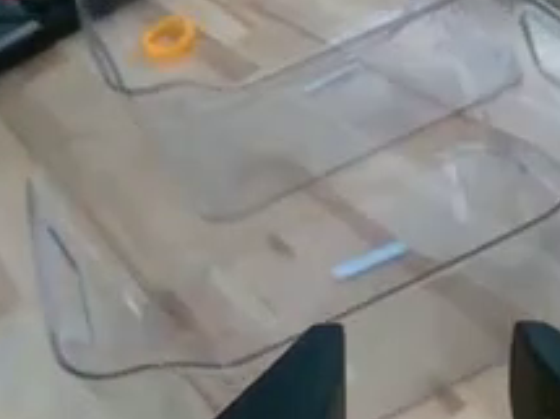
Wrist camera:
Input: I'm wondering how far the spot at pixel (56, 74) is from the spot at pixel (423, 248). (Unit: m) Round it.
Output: approx. 0.39 metres
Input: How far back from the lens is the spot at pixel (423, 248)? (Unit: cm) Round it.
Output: approx. 45 centimetres
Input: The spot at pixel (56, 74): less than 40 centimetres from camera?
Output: no
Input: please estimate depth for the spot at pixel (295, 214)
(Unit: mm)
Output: approx. 498 millimetres
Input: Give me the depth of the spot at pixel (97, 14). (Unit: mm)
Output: approx. 763 millimetres
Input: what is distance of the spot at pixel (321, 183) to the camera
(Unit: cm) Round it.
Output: approx. 51 centimetres
